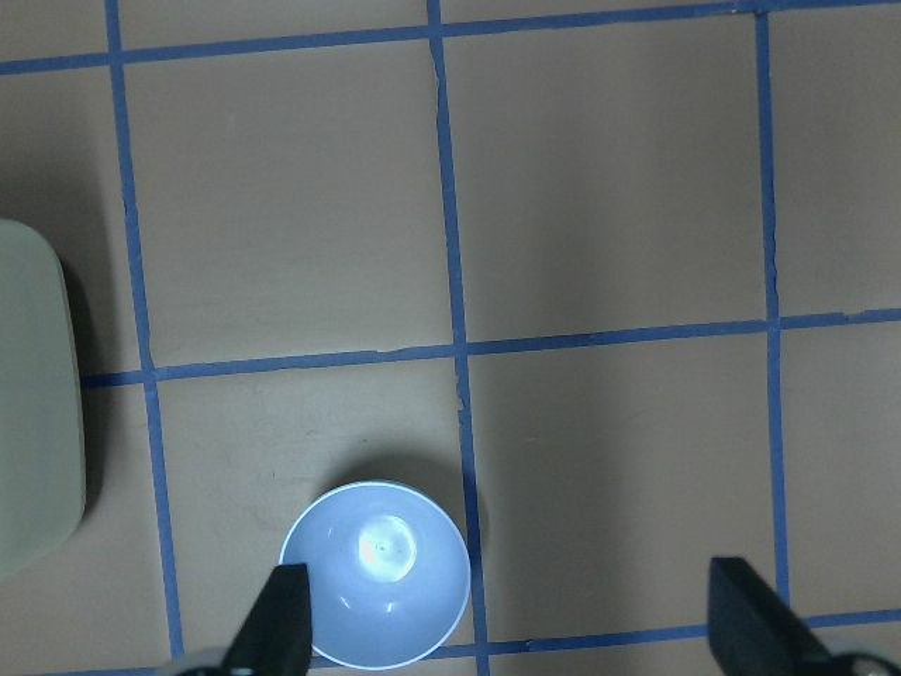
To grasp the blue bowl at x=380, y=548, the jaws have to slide left.
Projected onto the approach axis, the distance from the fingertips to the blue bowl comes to 33.6 cm.
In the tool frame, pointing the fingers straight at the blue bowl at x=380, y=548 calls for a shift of 7.3 cm left and 14.4 cm down.
